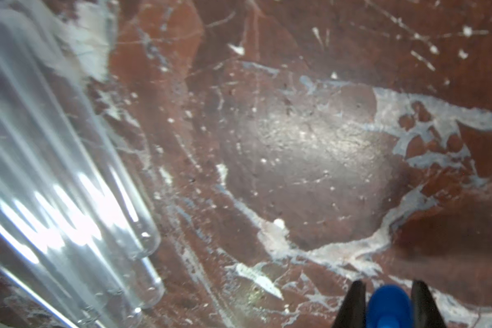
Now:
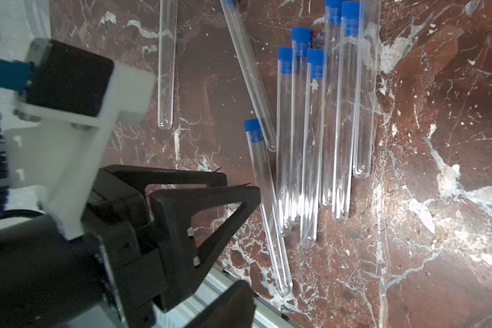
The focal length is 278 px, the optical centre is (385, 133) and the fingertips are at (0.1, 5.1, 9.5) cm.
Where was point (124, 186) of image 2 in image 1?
out of view
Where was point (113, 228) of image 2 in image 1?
out of view
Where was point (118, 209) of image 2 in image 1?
out of view
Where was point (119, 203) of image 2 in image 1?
out of view
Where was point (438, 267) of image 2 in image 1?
out of view
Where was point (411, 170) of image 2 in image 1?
[220, 230]
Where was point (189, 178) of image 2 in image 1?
out of view
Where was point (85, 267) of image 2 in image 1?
out of view
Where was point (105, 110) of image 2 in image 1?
out of view
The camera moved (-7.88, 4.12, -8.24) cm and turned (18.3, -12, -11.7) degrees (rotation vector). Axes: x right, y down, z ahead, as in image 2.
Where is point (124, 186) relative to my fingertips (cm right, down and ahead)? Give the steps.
In image 1: out of view, so can't triangulate
Depth by eye: about 17.8 cm
Right of the camera: about -16.7 cm
Down from the camera: about 3.1 cm
Offset = (right, down, depth) - fingertips = (-16.7, 3.1, 17.8) - (0.1, 5.1, 9.5) = (-16.8, -2.0, 8.3) cm
If I closed now, would that point be between the fingertips? no
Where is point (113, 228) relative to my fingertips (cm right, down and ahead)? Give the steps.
In image 1: out of view, so can't triangulate
Depth by eye: about 14.3 cm
Right of the camera: about -14.1 cm
Down from the camera: about 4.5 cm
Offset = (right, down, depth) - fingertips = (-14.1, 4.5, 14.3) - (0.1, 5.1, 9.5) = (-14.2, -0.6, 4.8) cm
If I closed now, would that point be between the fingertips? no
